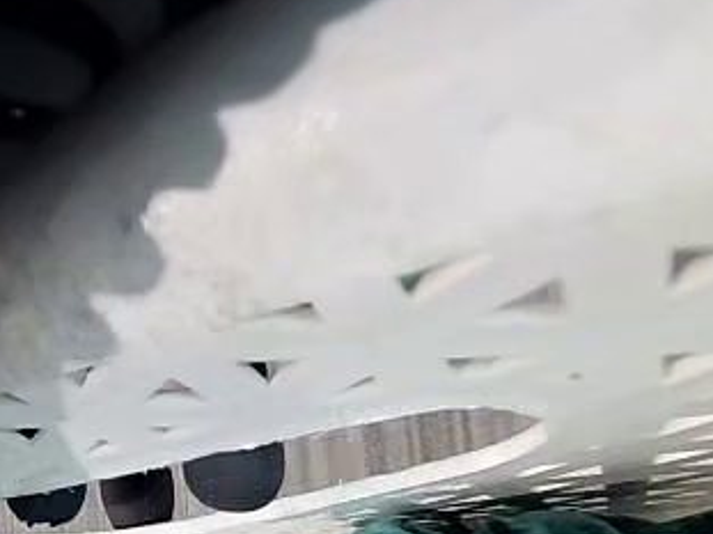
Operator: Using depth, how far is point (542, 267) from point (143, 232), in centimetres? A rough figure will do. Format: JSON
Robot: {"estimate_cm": 4}
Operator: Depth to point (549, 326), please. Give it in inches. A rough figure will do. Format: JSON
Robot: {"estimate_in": 3}
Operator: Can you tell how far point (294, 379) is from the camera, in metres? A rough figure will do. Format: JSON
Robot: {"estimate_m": 0.08}
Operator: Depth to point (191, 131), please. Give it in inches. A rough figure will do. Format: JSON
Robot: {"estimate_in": 2}
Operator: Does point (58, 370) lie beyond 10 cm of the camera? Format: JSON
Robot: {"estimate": false}
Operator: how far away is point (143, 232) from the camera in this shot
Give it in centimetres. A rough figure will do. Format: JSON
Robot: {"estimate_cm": 6}
